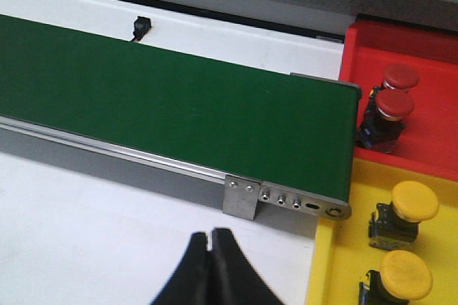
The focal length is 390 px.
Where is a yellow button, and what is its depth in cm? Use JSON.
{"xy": [405, 275], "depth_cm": 29.2}
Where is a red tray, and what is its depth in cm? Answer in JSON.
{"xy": [430, 147], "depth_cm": 45.9}
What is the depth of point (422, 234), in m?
0.394
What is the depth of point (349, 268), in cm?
37.2
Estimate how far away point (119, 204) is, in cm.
41.6
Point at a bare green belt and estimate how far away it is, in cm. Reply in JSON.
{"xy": [218, 121], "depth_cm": 39.5}
